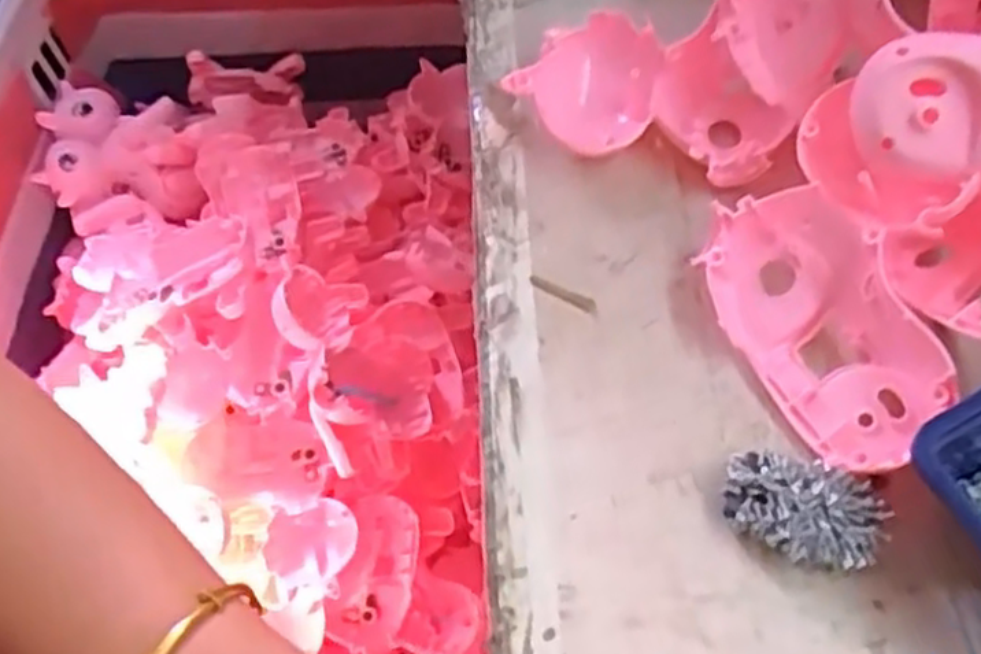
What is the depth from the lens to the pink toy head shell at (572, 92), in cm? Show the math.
Edge pixels: (650, 24), (549, 131)
Actual size parallel to the image plane ~ 6.9 cm
Size in pixels = sqrt((650 - 549)**2 + (131 - 24)**2) = 147 px
Focal length ~ 950 px
Distance = focal length * actual size / size in pixels = 950 * 6.9 / 147 = 44.6 cm
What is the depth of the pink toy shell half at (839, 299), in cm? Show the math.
Edge pixels: (716, 202), (904, 466)
Actual size parallel to the image plane ~ 12.8 cm
Size in pixels = sqrt((904 - 716)**2 + (466 - 202)**2) = 324 px
Distance = focal length * actual size / size in pixels = 950 * 12.8 / 324 = 37.5 cm
